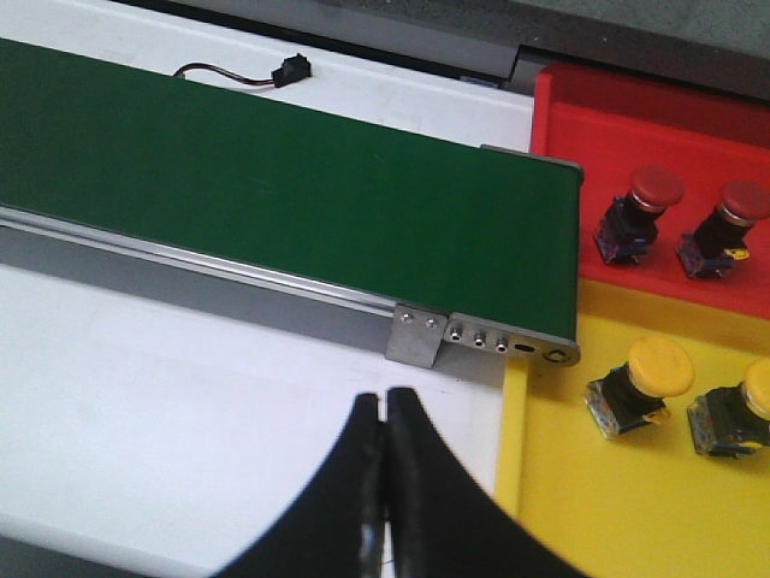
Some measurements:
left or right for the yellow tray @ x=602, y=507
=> That's right.
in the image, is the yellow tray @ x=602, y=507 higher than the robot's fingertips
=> No.
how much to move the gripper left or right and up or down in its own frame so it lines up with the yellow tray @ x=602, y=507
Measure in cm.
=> It's 12.9 cm right and 18.7 cm down in the gripper's frame.
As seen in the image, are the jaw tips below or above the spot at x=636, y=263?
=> In the image, the jaw tips are below the spot at x=636, y=263.
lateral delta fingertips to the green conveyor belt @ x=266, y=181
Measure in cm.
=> Just about 8.2 cm left.
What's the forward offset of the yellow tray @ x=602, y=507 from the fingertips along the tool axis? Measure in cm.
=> Around 19.2 cm forward.
